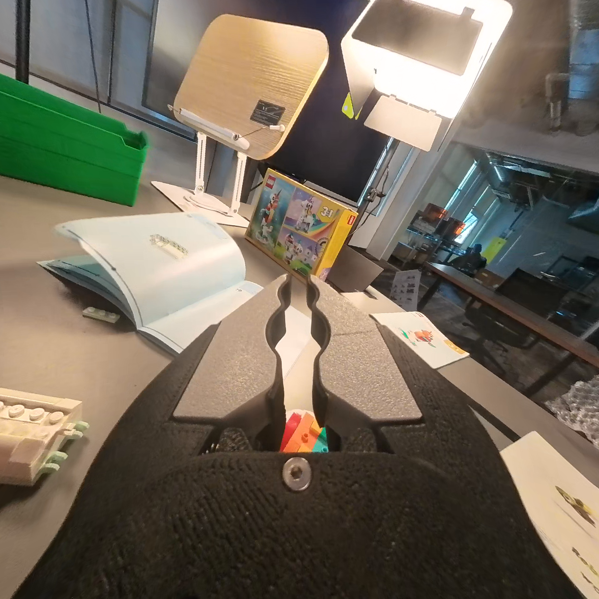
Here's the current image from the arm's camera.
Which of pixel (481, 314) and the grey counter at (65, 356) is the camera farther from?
pixel (481, 314)
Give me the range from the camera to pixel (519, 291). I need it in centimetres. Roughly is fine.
249 cm
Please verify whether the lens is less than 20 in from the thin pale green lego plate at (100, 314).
yes
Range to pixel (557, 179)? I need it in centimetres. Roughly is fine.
419 cm
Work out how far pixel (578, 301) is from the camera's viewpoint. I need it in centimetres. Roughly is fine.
436 cm
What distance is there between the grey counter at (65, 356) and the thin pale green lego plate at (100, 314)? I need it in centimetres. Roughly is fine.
5 cm
